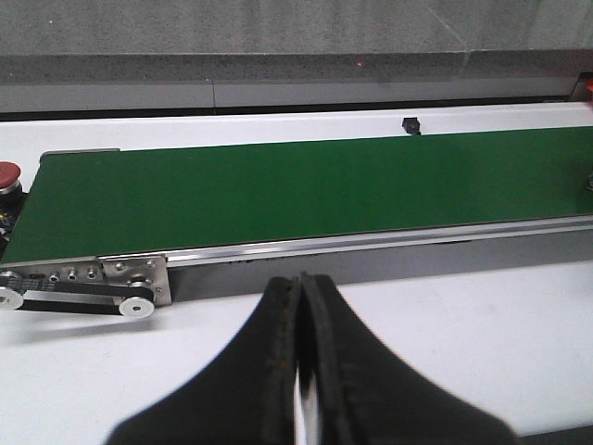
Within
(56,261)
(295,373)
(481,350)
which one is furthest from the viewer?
(481,350)

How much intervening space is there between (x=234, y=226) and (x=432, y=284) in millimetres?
207

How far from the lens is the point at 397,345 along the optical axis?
0.41 m

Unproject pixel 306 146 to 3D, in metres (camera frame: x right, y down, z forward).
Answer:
(0.010, -0.063, 0.507)

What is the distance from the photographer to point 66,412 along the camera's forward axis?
0.35m

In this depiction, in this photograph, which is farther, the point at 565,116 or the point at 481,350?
the point at 565,116

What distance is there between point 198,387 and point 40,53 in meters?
0.64

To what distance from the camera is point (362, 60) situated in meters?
0.65

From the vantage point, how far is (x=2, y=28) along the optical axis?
2.075 feet

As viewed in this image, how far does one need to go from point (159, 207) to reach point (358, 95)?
1.278 ft

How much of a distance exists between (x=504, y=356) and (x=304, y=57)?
444 millimetres

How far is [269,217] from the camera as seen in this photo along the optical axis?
1.377 feet

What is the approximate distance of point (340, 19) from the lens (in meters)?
0.73

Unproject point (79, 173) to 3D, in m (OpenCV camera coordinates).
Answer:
(-0.215, -0.028, 0.452)

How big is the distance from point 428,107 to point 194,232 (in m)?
0.48

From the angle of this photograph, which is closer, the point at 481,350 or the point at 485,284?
the point at 481,350

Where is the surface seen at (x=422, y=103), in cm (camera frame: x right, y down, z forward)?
(20.0, -15.7, 72.6)

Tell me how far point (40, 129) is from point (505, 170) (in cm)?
59.1

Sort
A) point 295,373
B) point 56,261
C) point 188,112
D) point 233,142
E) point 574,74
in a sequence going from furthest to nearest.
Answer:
point 574,74 > point 188,112 > point 233,142 > point 56,261 > point 295,373

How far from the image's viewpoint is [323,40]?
0.66 metres

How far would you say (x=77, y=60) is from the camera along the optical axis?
59.4 cm

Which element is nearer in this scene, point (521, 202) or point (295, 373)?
point (295, 373)

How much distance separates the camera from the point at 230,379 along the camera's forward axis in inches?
2.80
